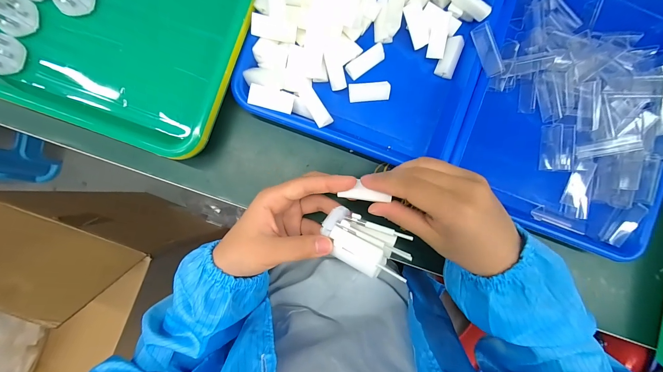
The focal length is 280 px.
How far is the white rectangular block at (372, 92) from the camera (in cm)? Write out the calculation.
Endpoints: (348, 92), (390, 89)
True size ~ 4.9 cm
Apparent size = sqrt((390 - 348)**2 + (92 - 89)**2) = 42 px
Distance from the camera = focal length * true size / apparent size = 280 * 4.9 / 42 = 32.7 cm
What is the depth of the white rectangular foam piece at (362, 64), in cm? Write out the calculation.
Endpoints: (347, 74), (383, 48)
True size ~ 5.1 cm
Apparent size = sqrt((383 - 347)**2 + (74 - 48)**2) = 44 px
Distance from the camera = focal length * true size / apparent size = 280 * 5.1 / 44 = 32.5 cm
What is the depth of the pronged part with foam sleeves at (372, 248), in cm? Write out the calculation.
Endpoints: (323, 221), (410, 260)
True size ~ 8.0 cm
Apparent size = sqrt((410 - 323)**2 + (260 - 221)**2) = 95 px
Distance from the camera = focal length * true size / apparent size = 280 * 8.0 / 95 = 23.6 cm
